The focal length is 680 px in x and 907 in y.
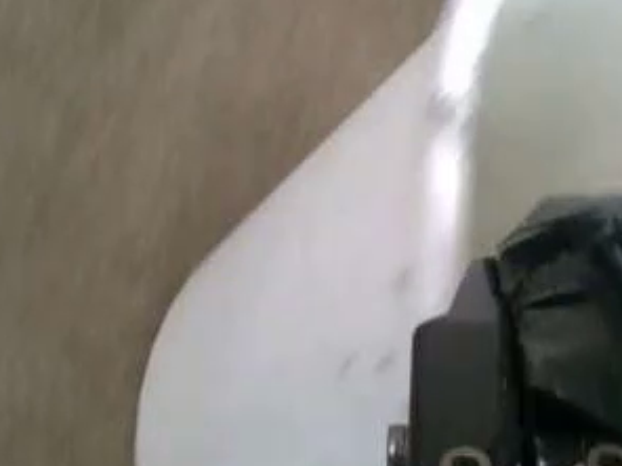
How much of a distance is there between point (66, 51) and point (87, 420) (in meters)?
0.15

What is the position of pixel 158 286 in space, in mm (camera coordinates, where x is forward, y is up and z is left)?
(414, -24, 85)

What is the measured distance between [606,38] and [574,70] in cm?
2.0

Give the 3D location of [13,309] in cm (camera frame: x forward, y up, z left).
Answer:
(36.4, -3.0, 14.4)

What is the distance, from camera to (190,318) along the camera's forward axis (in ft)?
1.14

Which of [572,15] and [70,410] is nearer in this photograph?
[572,15]

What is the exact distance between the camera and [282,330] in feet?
0.79

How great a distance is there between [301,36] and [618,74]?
0.847 feet

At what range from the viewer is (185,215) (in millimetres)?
433

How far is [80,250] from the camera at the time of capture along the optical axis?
1.285 ft

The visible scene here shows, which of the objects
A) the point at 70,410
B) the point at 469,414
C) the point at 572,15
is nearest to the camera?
the point at 469,414

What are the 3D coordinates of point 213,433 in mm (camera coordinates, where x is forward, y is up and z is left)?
(288, -63, 39)

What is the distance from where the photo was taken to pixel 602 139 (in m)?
0.33

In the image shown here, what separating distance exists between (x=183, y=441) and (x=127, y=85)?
17.9cm

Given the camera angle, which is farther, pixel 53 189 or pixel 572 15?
pixel 53 189

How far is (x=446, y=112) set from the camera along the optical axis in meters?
0.17

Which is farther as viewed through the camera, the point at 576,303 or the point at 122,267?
the point at 122,267

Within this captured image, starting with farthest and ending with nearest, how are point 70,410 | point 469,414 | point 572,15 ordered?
1. point 70,410
2. point 572,15
3. point 469,414

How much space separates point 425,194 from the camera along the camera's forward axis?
0.551ft

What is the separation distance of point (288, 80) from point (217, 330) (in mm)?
225

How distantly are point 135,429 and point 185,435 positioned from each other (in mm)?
76

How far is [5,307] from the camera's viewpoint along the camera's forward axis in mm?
363

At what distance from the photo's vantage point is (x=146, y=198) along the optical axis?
421 millimetres
